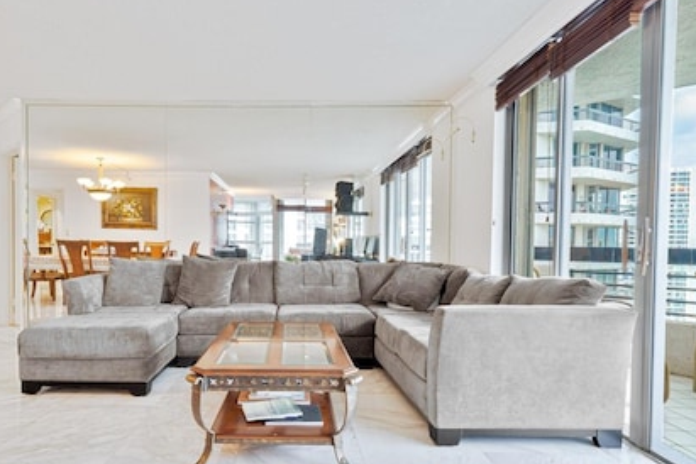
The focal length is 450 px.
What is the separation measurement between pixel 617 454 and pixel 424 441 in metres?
0.89

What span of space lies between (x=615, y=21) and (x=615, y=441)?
2.15 m

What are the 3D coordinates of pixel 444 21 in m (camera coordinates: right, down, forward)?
(0.58, -1.34, 3.13)

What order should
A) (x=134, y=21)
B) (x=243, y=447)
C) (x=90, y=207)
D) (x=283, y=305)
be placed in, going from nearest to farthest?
(x=243, y=447)
(x=134, y=21)
(x=283, y=305)
(x=90, y=207)

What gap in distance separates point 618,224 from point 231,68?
289cm

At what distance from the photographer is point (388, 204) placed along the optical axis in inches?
246

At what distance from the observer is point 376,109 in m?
4.72

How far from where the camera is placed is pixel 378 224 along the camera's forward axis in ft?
19.6

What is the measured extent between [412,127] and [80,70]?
10.8ft

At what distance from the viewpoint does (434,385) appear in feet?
7.48

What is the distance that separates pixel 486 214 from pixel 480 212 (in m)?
0.14

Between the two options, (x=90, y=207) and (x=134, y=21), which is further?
(x=90, y=207)

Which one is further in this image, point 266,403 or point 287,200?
point 287,200

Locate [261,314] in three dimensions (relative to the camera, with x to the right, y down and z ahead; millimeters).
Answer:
(-715, 669, 3575)

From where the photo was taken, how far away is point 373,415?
2.60 metres

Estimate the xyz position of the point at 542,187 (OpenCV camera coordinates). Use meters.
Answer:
(1.36, -0.31, 3.58)

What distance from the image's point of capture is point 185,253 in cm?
485

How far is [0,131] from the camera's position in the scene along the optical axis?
15.6 ft

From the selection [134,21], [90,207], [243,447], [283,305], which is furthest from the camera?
[90,207]

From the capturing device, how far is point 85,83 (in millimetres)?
3854

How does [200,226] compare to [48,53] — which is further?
[200,226]

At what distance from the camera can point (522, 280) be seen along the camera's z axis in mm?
2868

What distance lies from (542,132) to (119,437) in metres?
3.44
